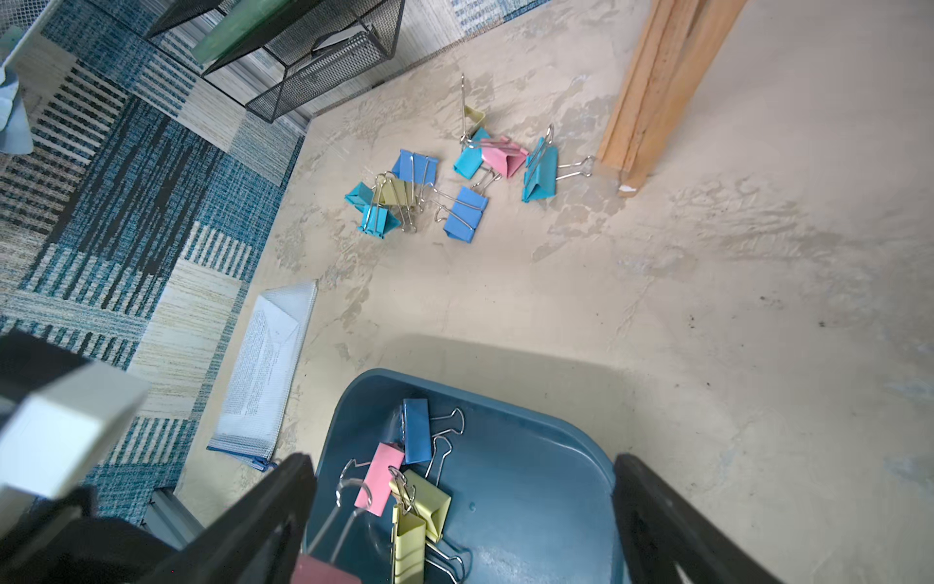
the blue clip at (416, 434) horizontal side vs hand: Left
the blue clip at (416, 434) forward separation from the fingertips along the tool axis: 150 millimetres
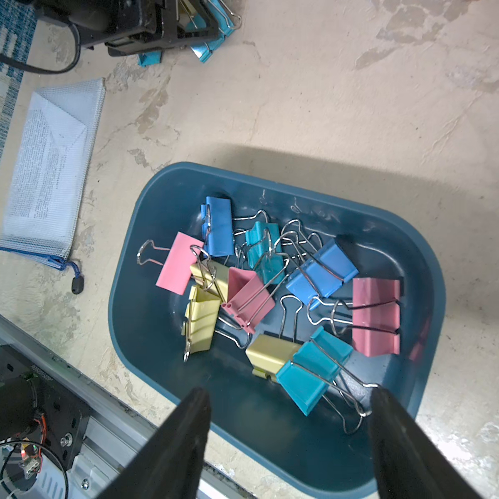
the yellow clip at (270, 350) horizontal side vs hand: Left
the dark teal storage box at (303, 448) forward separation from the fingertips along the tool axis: 52 millimetres
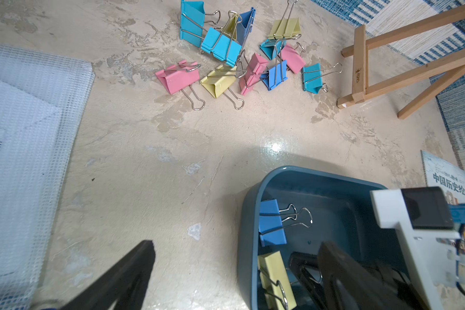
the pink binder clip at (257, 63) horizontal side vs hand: Right
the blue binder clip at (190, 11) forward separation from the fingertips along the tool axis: 220 millimetres
